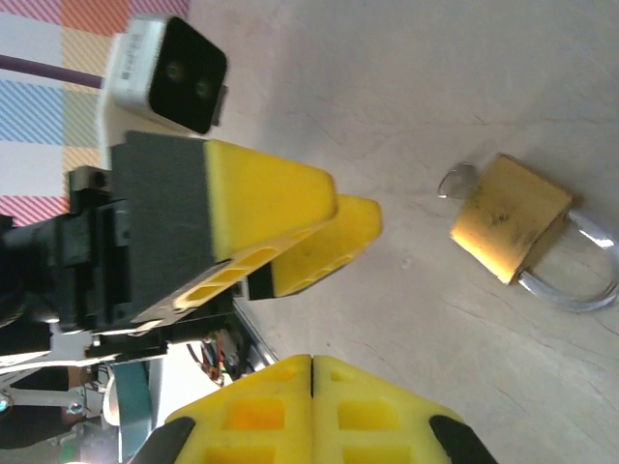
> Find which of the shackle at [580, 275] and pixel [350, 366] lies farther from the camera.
The shackle at [580, 275].
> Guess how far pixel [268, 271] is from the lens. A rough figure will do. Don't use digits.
One hundred eighty-three millimetres.
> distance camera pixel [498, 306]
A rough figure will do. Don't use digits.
One hundred ninety millimetres.
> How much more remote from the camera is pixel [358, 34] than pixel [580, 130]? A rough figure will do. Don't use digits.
One hundred nine millimetres.
